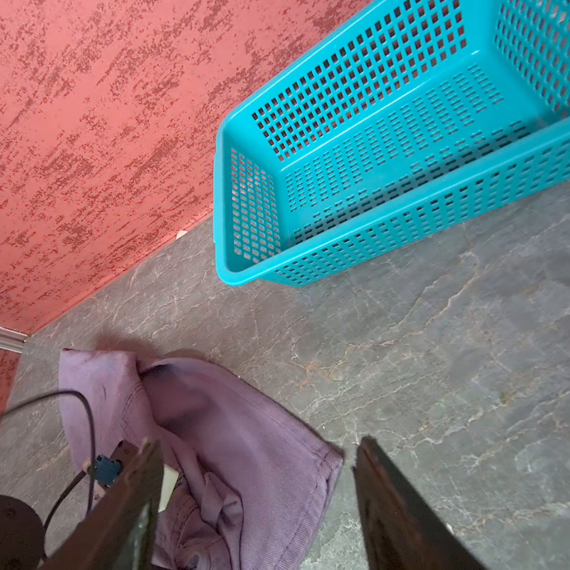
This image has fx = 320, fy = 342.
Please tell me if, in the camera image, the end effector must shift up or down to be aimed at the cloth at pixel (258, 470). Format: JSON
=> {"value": "down"}
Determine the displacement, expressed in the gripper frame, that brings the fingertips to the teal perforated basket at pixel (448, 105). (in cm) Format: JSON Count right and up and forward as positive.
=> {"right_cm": 22.2, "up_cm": 9.2, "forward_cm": 35.6}
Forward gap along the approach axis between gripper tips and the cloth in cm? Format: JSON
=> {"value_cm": 15.3}
